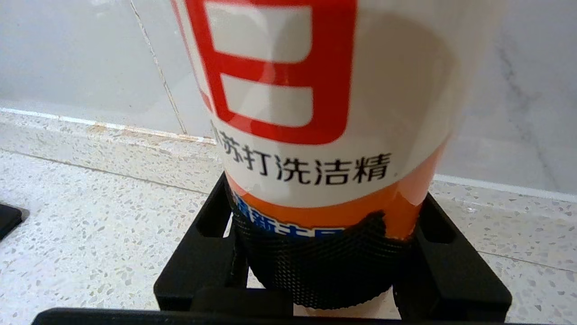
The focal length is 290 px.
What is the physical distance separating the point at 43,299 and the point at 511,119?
291mm

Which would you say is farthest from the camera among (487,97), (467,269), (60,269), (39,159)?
(39,159)

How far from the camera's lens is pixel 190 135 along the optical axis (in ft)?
0.74

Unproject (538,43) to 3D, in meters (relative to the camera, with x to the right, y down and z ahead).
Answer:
(0.105, -0.052, 0.124)

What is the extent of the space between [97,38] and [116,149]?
3.31 inches

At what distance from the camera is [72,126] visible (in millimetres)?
250

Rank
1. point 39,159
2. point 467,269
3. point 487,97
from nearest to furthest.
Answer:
point 467,269
point 487,97
point 39,159

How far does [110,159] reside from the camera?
25.0 cm

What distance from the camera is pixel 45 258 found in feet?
0.67

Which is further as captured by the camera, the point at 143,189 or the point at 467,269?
the point at 143,189

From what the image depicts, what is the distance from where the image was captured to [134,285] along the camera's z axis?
0.612 feet

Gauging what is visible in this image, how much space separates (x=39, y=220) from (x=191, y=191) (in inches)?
4.67

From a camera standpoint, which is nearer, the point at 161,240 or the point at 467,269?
the point at 467,269

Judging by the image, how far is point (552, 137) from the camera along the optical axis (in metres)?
0.15

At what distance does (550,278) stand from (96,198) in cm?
31.9

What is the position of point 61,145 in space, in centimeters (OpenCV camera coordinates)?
(-20.5, -1.8, 26.0)

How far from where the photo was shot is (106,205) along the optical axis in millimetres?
234

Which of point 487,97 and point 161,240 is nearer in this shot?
point 487,97

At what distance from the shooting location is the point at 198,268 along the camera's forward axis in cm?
7.8

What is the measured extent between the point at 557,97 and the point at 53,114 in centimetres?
35.9

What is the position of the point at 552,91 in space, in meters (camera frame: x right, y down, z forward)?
(0.120, -0.034, 0.134)

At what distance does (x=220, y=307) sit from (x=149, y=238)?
170 mm

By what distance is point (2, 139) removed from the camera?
0.944 feet
